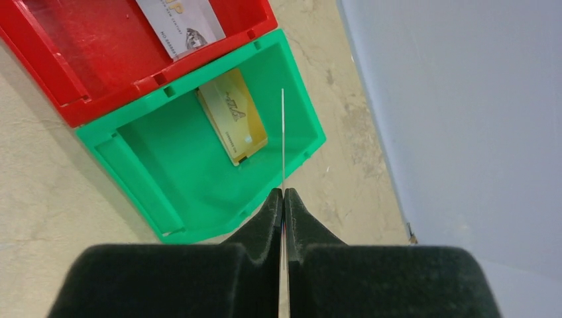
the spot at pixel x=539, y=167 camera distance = 385 mm
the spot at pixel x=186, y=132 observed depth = 285 mm
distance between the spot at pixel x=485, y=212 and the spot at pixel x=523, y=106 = 199 mm
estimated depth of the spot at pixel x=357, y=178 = 479 mm
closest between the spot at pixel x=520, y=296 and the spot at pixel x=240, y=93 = the spot at pixel x=240, y=93
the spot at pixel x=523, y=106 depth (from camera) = 359 mm
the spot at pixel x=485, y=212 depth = 479 mm
